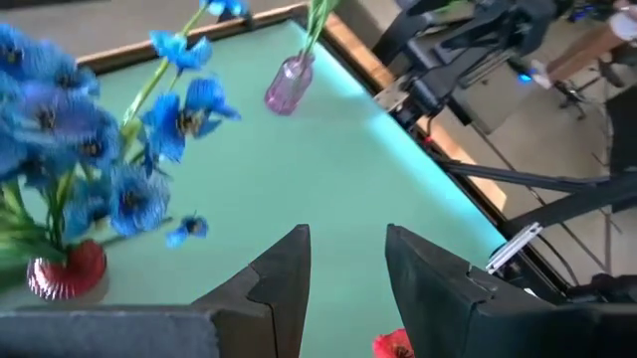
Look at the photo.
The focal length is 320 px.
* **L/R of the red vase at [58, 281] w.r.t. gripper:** Left.
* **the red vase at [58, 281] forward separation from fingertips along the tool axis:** 5.2 inches.
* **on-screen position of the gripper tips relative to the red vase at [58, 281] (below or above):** Above.
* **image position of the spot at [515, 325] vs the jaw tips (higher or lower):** Lower.
